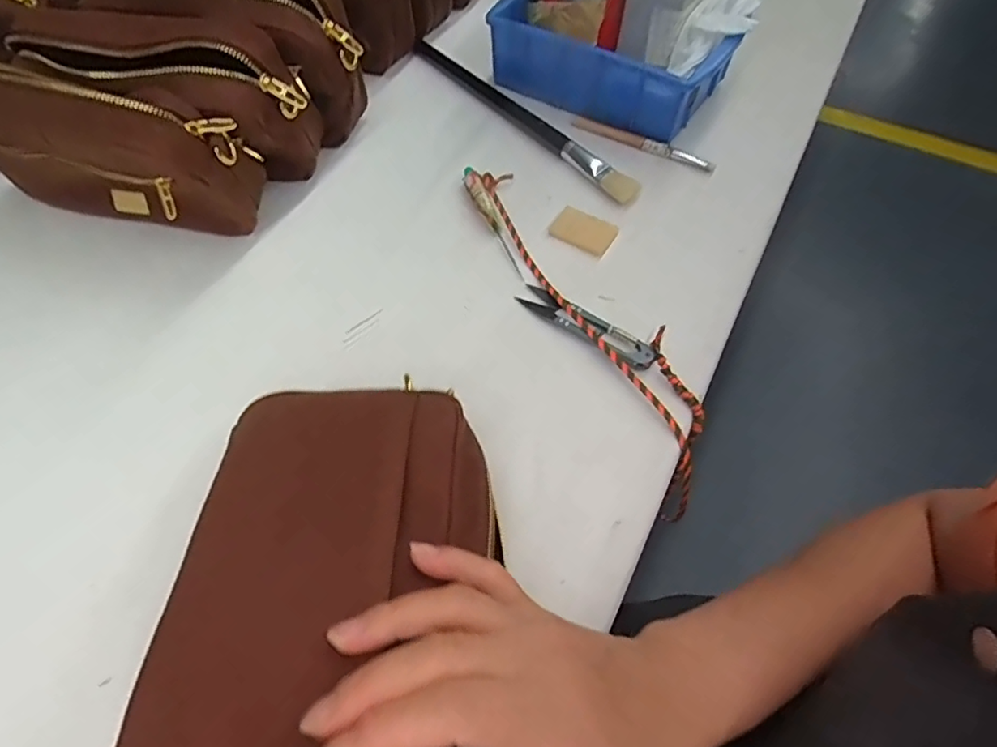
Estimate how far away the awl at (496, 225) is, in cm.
43.4
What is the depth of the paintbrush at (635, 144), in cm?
49.0
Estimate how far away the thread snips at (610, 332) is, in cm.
38.3
